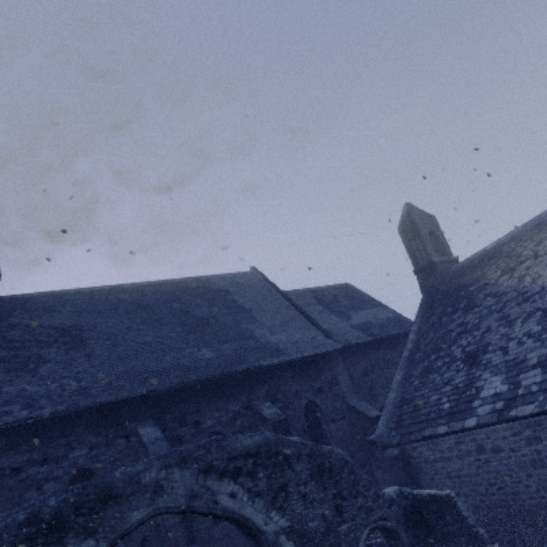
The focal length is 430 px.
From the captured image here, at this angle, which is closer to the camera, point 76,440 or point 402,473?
point 76,440

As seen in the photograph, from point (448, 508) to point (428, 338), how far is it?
8.32 metres

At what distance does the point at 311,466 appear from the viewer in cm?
1104

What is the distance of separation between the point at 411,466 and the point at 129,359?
11.0 m

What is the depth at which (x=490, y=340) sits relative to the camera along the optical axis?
1451cm

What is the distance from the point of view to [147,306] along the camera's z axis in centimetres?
1938

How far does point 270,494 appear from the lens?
10.3 meters

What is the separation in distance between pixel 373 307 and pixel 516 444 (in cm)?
1288

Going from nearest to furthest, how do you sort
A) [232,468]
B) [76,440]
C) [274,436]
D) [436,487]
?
[232,468] → [274,436] → [76,440] → [436,487]

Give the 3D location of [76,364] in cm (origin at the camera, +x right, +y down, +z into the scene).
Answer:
(-689, 328, 1510)

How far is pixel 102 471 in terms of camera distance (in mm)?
12883

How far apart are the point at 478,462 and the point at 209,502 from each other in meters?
8.33

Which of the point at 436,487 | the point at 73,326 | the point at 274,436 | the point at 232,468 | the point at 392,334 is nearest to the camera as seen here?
the point at 232,468

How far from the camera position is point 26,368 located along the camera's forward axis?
14495 mm

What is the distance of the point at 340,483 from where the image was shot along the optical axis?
11.1m

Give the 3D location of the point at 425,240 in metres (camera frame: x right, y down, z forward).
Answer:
(7.24, -1.40, 20.78)

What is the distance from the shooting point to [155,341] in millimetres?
17115

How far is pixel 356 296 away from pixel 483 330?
10474 mm

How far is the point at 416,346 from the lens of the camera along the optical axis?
1844 centimetres

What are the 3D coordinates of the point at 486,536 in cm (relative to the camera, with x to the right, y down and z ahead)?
(529, 656, 1001)

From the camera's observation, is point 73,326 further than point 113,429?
Yes

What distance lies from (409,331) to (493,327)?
672 cm

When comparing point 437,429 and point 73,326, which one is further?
point 73,326
